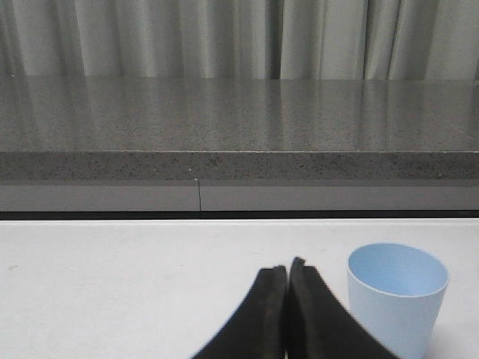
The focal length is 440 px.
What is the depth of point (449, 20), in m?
1.126
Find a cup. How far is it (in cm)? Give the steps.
Position in the image: (398, 301)
Edge pixels: (348, 285), (437, 314)
Size in pixels = sqrt((437 - 348)^2 + (314 - 285)^2) = 94 px
Actual size: about 6.7 cm
Depth = focal length * actual size / size in pixels = 440 * 6.7 / 94 = 31.4 cm
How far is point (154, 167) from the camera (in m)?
0.529
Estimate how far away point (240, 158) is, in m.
0.531
